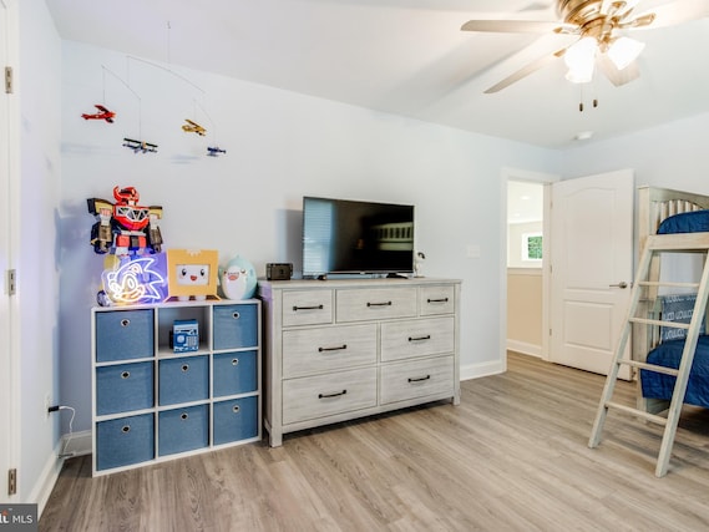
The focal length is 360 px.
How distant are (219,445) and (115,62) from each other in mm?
2468

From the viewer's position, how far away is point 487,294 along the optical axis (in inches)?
147

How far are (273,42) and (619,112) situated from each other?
118 inches

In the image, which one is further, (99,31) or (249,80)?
(249,80)

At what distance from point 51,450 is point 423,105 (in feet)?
11.1

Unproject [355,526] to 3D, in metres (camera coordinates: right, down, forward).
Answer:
(0.00, 1.14, 1.57)

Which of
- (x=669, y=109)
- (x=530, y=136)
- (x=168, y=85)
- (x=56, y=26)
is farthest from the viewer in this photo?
(x=530, y=136)

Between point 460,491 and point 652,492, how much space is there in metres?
0.95

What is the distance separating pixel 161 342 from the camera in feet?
7.60

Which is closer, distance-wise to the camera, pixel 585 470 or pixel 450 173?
pixel 585 470

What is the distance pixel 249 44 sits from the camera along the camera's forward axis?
216 centimetres

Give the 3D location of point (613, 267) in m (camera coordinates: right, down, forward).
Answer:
(2.60, 0.01, 3.64)

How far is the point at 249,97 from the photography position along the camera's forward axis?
2625 millimetres

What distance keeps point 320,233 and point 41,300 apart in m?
1.62

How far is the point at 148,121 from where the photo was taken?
2.32 metres

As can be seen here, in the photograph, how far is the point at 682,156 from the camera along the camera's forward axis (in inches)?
133

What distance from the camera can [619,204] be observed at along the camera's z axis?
361 centimetres

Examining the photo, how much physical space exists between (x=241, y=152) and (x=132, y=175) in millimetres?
716

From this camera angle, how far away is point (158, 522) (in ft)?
5.15

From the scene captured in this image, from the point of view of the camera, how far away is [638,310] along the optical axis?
267 cm

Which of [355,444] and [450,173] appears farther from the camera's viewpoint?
[450,173]

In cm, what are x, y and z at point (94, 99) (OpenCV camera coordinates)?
(-159, -102, 217)

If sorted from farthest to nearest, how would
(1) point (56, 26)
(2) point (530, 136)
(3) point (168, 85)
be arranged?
(2) point (530, 136), (3) point (168, 85), (1) point (56, 26)
